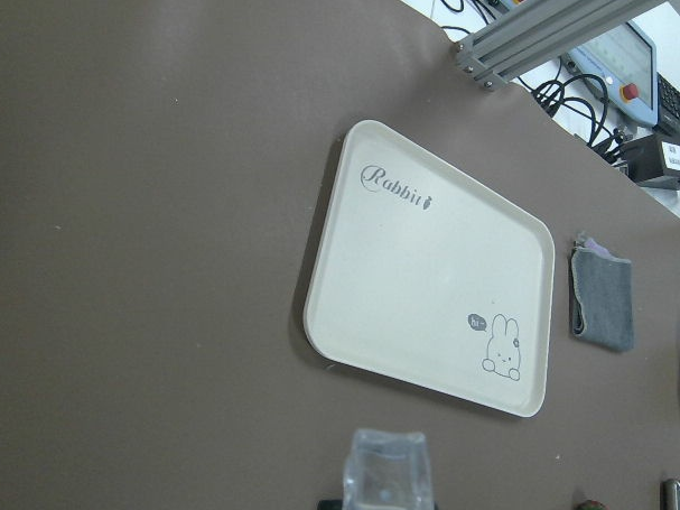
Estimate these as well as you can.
3D distance between the spot at pixel (257, 121) and the spot at pixel (257, 476)	268 millimeters
the spot at pixel (640, 135) depth	1000 millimeters
depth to the spot at pixel (257, 476)	371 millimeters
